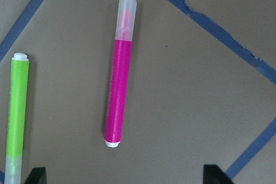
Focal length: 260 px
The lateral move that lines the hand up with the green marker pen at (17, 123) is 9.2 centimetres to the left.
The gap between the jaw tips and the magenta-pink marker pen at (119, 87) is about 8.1 centimetres.
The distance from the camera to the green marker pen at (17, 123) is 23.9 centimetres.
